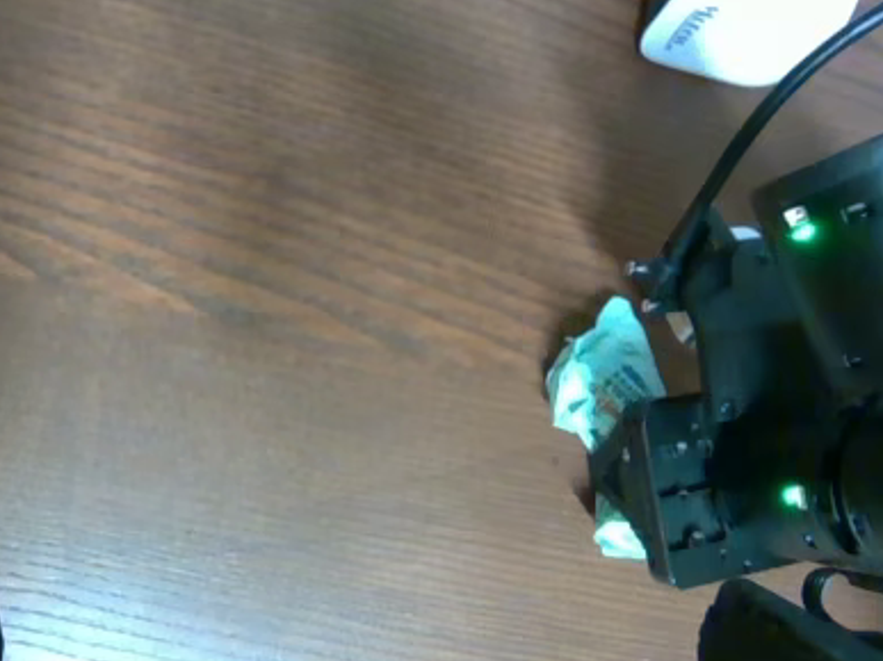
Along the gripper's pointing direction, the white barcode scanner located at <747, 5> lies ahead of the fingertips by thirty-three centimetres.
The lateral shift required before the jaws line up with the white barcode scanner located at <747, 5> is nineteen centimetres to the right.
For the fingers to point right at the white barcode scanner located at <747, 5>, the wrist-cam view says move up.
